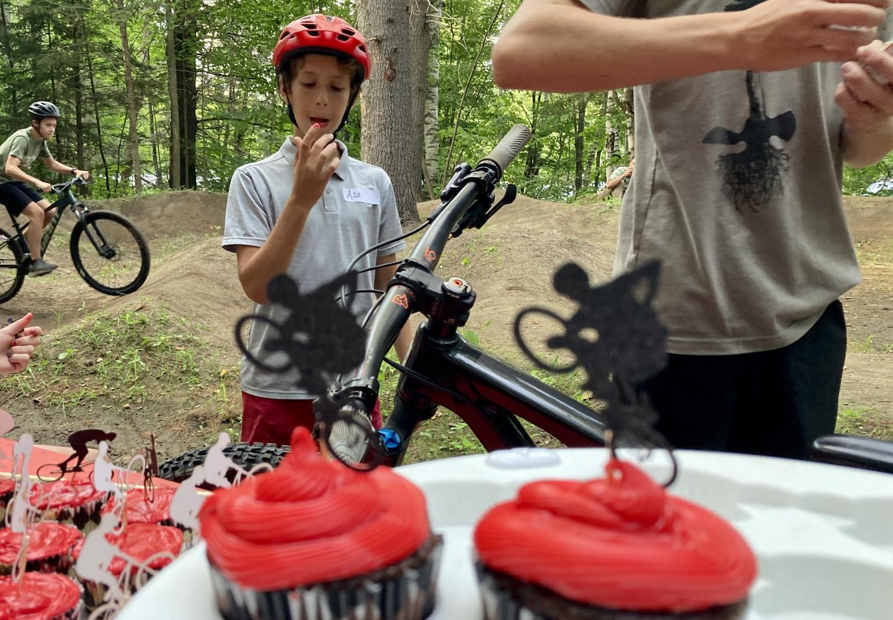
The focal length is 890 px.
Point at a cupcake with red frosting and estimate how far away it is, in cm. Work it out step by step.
Pixel: (132, 553)
Edges: (81, 580), (178, 530)
Span in the image = sqrt((178 - 81)^2 + (580 - 530)^2) = 109 px
Real span: about 6.3 cm
Depth = focal length * real span / span in the image = 890 * 6.3 / 109 = 51.4 cm
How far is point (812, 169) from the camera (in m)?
0.606
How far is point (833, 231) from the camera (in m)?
0.619
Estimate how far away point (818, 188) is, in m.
0.610
